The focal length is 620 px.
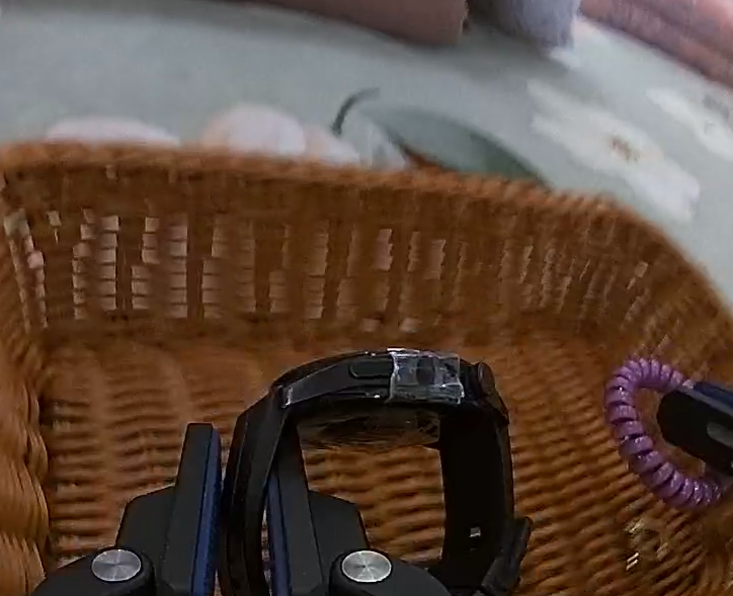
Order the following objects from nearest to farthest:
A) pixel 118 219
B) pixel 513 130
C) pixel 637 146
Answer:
1. pixel 118 219
2. pixel 513 130
3. pixel 637 146

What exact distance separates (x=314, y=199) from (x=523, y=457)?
4.47 inches

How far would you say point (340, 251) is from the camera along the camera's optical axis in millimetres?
213

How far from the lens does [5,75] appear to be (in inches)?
11.85

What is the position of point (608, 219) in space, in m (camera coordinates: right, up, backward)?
(0.107, 0.033, -0.259)

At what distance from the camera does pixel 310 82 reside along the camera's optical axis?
0.413m

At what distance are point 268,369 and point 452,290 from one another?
80 mm

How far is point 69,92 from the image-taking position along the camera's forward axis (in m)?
0.308

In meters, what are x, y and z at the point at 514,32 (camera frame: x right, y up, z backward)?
(0.189, 0.312, -0.692)

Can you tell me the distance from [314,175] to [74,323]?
90 millimetres

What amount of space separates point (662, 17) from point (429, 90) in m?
1.006

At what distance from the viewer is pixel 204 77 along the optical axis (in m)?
0.370

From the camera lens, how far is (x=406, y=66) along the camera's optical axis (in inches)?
19.67

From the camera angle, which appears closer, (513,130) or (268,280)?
(268,280)

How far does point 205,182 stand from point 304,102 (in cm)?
22.0

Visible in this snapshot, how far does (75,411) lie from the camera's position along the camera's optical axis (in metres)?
0.165

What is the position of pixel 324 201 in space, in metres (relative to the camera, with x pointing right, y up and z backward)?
(-0.013, 0.031, -0.202)

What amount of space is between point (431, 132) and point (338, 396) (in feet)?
1.083

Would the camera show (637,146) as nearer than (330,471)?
No

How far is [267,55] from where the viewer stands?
425 mm

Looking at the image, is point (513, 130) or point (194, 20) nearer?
point (194, 20)

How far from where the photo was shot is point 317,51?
0.461m

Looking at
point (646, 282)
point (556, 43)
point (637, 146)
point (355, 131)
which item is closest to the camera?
point (646, 282)
